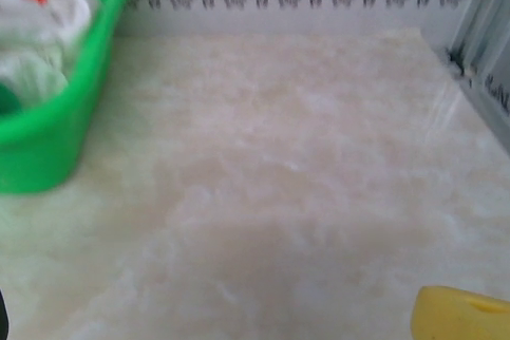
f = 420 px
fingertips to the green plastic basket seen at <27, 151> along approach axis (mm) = 168
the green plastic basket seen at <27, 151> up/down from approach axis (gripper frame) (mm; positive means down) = 42
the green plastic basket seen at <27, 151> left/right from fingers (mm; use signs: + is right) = -113
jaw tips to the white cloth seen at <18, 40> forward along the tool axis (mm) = 195
